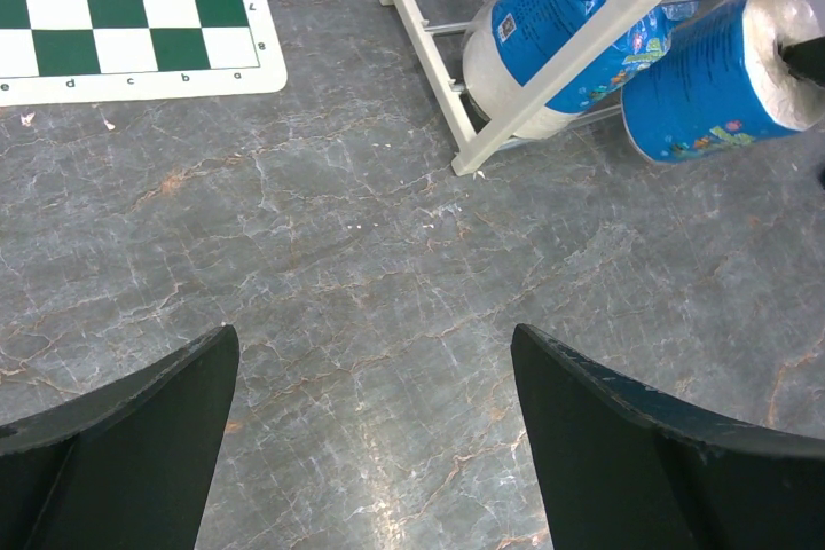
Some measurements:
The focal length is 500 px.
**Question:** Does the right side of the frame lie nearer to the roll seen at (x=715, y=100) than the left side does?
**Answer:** yes

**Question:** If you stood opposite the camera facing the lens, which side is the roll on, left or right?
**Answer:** left

